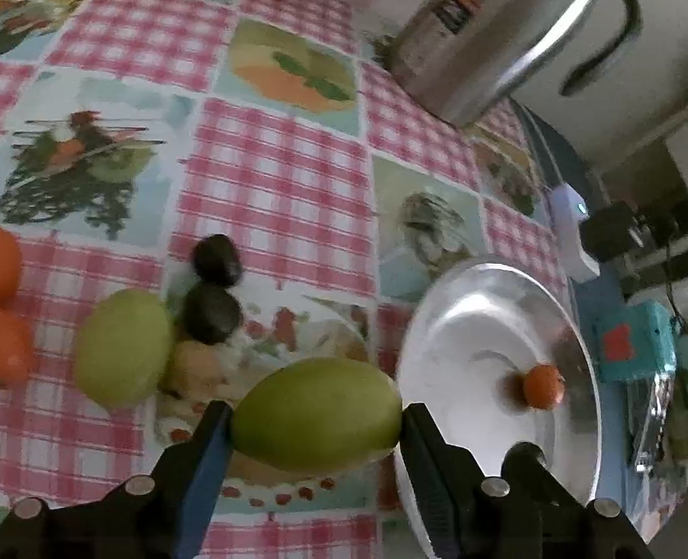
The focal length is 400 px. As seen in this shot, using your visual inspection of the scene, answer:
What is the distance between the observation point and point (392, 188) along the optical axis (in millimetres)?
289

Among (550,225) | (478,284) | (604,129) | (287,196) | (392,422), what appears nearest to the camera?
(392,422)

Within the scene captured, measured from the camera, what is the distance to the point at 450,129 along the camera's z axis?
1.225ft

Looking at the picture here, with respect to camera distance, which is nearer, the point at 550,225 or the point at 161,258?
the point at 161,258

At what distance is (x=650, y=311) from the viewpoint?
1.086 feet

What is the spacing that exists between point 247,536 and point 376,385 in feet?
0.373

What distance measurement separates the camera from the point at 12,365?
0.361 ft

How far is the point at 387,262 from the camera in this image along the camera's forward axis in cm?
25.8

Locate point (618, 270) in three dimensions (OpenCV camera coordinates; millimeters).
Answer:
(433, -22, 516)

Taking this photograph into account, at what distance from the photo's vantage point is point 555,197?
1.430 ft

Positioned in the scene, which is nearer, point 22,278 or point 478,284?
point 22,278

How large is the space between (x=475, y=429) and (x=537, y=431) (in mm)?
81

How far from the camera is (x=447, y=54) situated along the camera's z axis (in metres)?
0.316

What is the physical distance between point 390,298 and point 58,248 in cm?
19.5

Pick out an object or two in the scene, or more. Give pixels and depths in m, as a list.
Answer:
- tan fruit (194, 363): 0.153 m
- steel kettle (511, 26): 0.274 m
- green mango (316, 414): 0.100 m
- steel plate (467, 316): 0.276 m

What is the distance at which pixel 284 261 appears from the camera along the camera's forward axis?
0.721 feet

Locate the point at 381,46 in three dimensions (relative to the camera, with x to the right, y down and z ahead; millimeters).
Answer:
(45, -258, 382)

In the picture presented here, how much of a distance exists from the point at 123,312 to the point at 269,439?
0.083m
